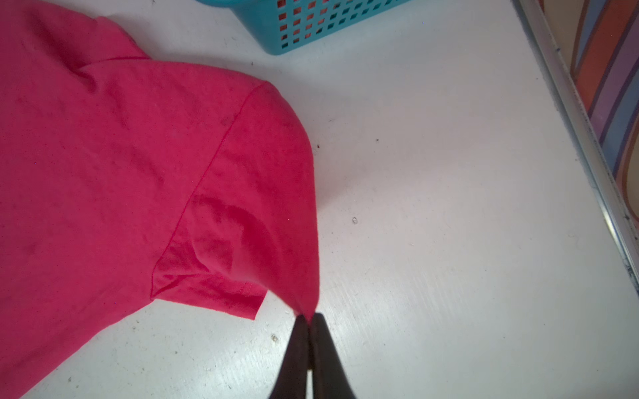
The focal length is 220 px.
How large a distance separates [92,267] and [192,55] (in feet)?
0.681

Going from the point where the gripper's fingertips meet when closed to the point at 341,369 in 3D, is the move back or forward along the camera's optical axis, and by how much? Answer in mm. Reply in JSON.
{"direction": "back", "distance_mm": 30}

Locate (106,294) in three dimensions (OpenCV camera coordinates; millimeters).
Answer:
(-188, 84, 208)

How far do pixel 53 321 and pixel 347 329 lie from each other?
0.272m

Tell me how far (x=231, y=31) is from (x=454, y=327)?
1.078 feet

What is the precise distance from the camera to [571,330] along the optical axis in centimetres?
19.7

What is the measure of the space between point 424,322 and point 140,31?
1.206 feet

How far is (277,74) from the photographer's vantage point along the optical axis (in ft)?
0.690

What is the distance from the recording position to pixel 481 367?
0.198 metres

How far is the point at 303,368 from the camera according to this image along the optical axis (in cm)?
6.5

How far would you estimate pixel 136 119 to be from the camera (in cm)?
19.8

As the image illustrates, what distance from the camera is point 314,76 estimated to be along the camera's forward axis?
0.688 ft

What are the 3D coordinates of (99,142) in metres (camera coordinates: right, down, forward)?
(-0.186, -0.046, 0.199)

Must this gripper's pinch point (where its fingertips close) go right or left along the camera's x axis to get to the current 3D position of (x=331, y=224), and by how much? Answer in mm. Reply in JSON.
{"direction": "right", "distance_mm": 22}

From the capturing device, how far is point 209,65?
211mm

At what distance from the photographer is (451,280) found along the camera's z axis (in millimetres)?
201

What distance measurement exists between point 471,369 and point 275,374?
17.5 centimetres

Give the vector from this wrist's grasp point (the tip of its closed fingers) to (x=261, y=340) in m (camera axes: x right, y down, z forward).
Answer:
(-0.042, 0.071, 0.109)

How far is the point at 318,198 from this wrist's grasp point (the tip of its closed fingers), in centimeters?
12.3

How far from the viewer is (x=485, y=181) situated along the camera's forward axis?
0.203 meters

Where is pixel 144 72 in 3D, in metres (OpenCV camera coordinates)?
(-0.143, -0.102, 0.195)

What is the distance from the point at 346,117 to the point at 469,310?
0.198m
